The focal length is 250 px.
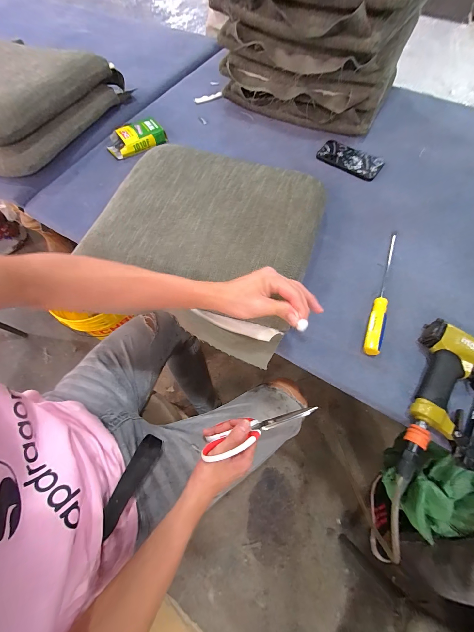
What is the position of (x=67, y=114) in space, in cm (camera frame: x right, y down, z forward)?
(-42.1, -49.8, 63.1)

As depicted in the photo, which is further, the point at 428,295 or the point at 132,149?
the point at 132,149

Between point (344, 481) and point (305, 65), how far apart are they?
1.376 meters

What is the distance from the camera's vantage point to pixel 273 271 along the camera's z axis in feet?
1.157

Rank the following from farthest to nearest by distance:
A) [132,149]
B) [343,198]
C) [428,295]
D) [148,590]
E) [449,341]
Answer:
1. [132,149]
2. [343,198]
3. [428,295]
4. [449,341]
5. [148,590]

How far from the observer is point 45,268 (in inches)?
12.81

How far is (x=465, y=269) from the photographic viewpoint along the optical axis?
527mm

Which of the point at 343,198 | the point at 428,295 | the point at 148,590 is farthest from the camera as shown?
the point at 343,198

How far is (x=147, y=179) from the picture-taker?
21.72 inches

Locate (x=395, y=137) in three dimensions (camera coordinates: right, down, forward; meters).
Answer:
(0.441, -0.499, 0.712)

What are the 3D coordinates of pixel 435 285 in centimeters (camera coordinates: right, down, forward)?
(39.9, -6.2, 51.4)

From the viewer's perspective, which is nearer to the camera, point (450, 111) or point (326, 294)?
point (326, 294)

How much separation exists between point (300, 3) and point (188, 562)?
63.89 inches

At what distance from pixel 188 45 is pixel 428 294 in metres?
1.201

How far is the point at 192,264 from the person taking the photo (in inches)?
18.42

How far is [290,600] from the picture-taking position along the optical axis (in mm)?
884

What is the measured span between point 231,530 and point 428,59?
224.9 centimetres

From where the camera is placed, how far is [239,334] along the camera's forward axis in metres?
0.466

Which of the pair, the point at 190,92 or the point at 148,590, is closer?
the point at 148,590

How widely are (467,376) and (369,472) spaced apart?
0.848 metres

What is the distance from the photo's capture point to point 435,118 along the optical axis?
0.742m

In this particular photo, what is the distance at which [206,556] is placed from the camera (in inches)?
37.05

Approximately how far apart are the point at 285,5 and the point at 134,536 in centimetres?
104.3
